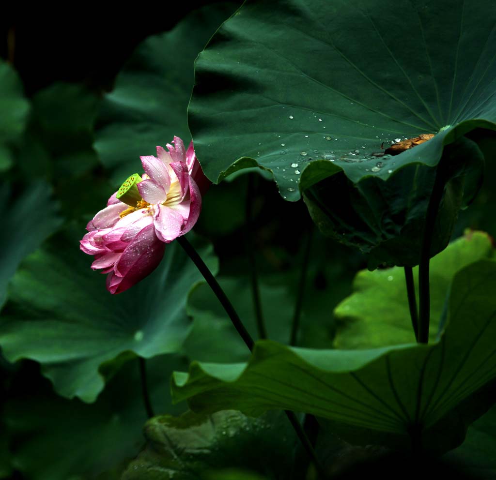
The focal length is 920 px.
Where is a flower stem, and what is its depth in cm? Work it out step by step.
Location: (246, 339)
Opposite edges: (183, 236), (326, 476)
Span in pixels = √((326 - 183)² + (476 - 236)²) = 279 px
True span ≈ 31.3 cm
Depth = focal length · true span / span in pixels = 920 · 31.3 / 279 = 103.2 cm
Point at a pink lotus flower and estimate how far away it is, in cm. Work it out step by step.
Location: (147, 217)
Opposite edges: (106, 287), (193, 148)
Span in pixels = √((193 - 106)² + (287 - 148)²) = 164 px
True span ≈ 17.9 cm
Depth = focal length · true span / span in pixels = 920 · 17.9 / 164 = 100.4 cm
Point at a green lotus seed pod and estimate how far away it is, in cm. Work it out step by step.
Location: (130, 190)
Opposite edges: (126, 203), (135, 173)
Span in pixels = √((135 - 126)² + (203 - 173)²) = 31 px
True span ≈ 3.5 cm
Depth = focal length · true span / span in pixels = 920 · 3.5 / 31 = 103.9 cm
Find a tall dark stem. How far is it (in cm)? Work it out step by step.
Location: (427, 257)
Opposite edges: (418, 341), (439, 165)
Span in pixels = √((439 - 418)² + (341 - 165)²) = 177 px
True span ≈ 19.3 cm
Depth = focal length · true span / span in pixels = 920 · 19.3 / 177 = 100.3 cm
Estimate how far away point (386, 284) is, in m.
1.477
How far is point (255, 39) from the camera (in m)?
1.143
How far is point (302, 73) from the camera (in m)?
1.115
